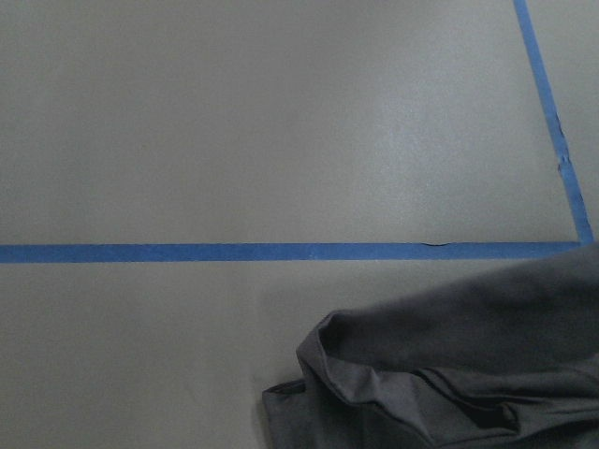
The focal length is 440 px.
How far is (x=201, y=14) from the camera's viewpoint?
0.30 m

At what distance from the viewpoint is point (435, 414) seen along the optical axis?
0.22 m

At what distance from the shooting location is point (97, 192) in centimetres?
25.0

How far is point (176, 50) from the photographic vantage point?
11.30 inches

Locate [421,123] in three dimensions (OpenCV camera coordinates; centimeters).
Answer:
(7.9, -6.8, 28.4)

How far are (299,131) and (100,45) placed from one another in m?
0.14

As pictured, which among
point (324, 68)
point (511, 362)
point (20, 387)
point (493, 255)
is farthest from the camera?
point (324, 68)

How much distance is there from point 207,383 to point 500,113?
9.82 inches

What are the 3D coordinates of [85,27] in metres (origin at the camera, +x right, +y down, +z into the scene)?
(-0.142, -0.132, 0.287)

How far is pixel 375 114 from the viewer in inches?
11.16

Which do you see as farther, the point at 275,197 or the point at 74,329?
the point at 275,197

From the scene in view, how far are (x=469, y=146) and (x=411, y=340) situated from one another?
0.13 m

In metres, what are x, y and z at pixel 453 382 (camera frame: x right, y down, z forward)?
(0.080, 0.081, 0.227)

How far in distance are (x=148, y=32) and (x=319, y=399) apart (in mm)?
254

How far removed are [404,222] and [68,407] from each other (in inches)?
8.01

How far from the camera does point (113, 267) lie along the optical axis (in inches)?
9.31

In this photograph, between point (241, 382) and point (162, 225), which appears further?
point (162, 225)

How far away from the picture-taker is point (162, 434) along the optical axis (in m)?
0.21

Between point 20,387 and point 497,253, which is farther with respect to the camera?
point 497,253

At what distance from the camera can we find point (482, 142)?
0.28 metres

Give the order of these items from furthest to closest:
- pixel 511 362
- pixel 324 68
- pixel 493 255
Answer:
pixel 324 68 → pixel 493 255 → pixel 511 362

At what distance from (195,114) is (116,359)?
15.0cm

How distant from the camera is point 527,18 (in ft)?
1.06
